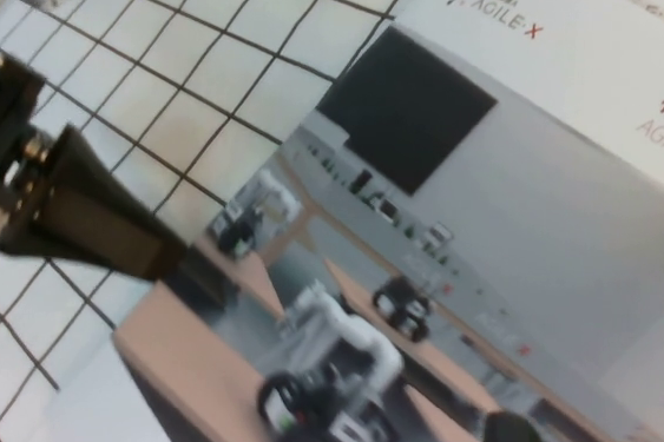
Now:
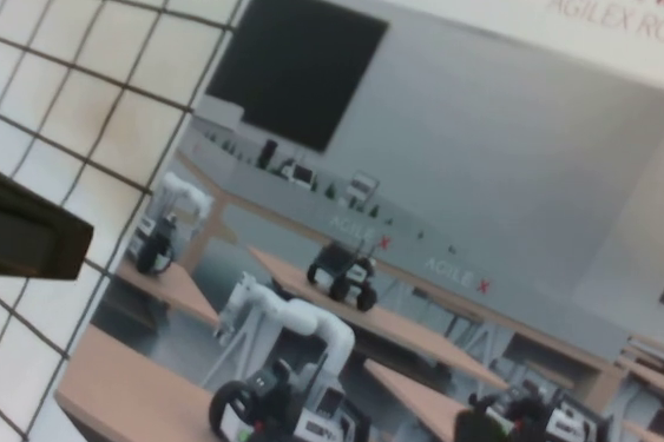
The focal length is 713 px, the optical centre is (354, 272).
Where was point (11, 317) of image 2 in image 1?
[81, 300]
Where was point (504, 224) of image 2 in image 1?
[564, 293]
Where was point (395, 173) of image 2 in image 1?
[471, 232]
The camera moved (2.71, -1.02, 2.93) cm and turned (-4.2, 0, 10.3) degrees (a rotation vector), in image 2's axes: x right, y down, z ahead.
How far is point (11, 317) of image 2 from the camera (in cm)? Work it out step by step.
Same point in image 1: (81, 300)
Lens distortion: small
Without the rotation = (81, 300) rotated by (4.2, 0, -10.3) degrees = (86, 296)
Shift in x = 86 − 11 = 75 px
Pixels from centre = 86 − 354 = -268 px
Depth = (focal length × move right − pixels from centre × move ahead) / shift = (713 × 2.71 − (-268) × 2.93) / 75 = (1932.23 − (-785.24)) / 75 = 2717.47 / 75 = 36.2 cm
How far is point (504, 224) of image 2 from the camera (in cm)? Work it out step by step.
Same point in image 1: (564, 293)
Lens distortion: small
Without the rotation = (564, 293) rotated by (4.2, 0, -10.3) degrees = (560, 203)
Shift in x = 560 − 504 = 56 px
Pixels from centre = 560 − 354 = 206 px
Depth = (focal length × move right − pixels from centre × move ahead) / shift = (713 × 2.71 − 206 × 2.93) / 56 = (1932.23 − 603.58) / 56 = 1328.65 / 56 = 23.7 cm
